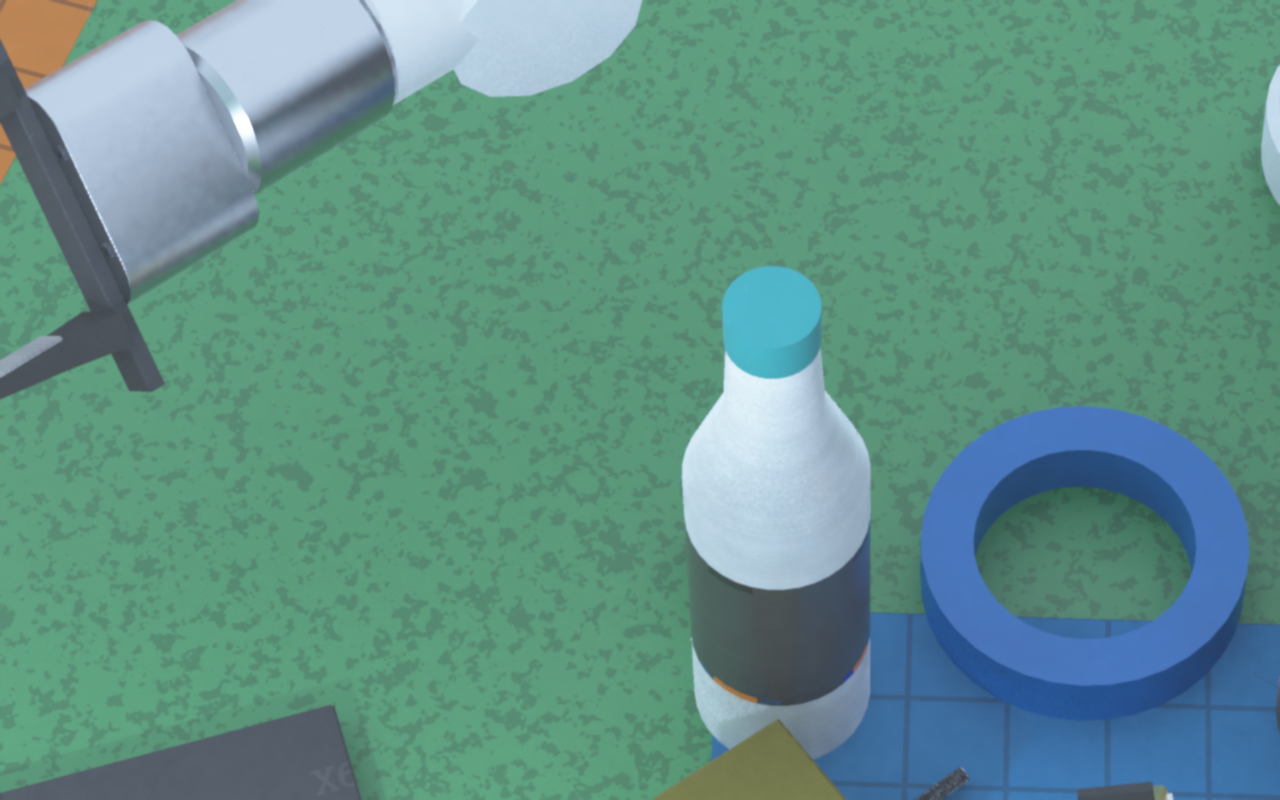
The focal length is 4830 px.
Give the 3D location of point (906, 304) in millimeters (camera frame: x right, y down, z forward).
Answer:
(96, -34, 1739)

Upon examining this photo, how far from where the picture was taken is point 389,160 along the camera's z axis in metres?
1.783

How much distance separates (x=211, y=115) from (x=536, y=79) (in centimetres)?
13.0

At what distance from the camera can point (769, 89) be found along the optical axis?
5.886ft

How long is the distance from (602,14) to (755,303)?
0.167 metres

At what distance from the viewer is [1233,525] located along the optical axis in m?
1.653

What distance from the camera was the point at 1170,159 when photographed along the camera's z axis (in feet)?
5.805

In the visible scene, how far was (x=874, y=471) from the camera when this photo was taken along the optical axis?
1.701m

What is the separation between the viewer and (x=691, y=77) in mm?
1798

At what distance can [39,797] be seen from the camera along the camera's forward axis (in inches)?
63.99

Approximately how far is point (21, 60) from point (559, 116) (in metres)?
1.097

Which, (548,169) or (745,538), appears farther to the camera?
(548,169)

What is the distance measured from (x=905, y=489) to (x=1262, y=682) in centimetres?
14.4

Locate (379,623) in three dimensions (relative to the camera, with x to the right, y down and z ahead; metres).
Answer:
(-0.090, 0.077, 1.674)

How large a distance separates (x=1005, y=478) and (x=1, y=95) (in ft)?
1.279

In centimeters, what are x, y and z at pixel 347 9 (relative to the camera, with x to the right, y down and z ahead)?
(-9.3, -12.4, 153.9)

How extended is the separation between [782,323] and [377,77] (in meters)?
0.174

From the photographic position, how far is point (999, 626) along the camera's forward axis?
64.38 inches

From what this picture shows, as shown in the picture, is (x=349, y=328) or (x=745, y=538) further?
(x=349, y=328)

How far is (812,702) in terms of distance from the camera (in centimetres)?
160.5

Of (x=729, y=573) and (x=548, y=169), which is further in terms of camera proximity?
(x=548, y=169)
